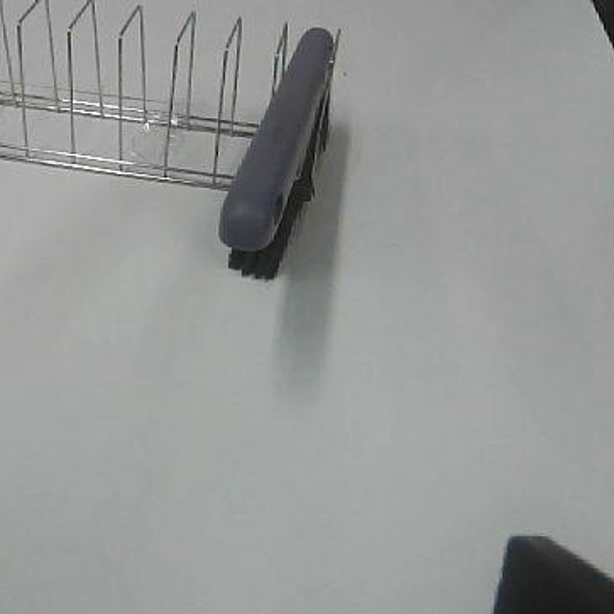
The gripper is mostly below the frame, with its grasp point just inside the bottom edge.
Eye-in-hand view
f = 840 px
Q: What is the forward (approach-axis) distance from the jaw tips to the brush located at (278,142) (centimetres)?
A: 37.2 cm
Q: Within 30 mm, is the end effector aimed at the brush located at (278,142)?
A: No
